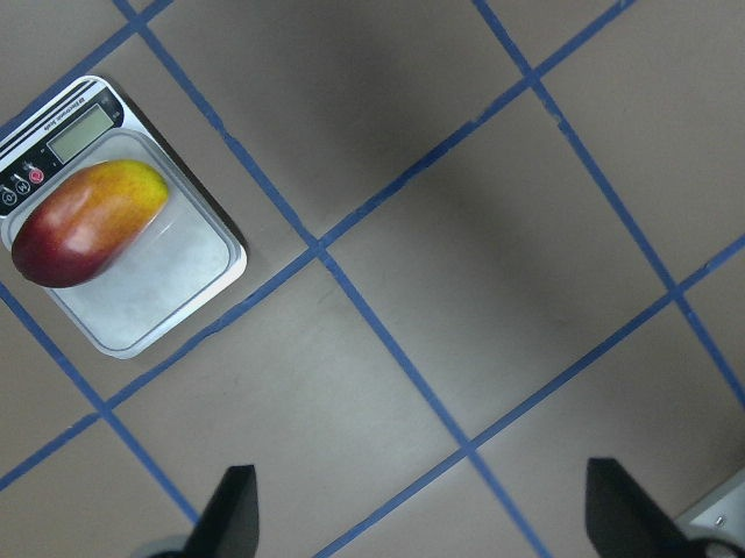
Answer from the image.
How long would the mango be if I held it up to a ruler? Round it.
12 cm
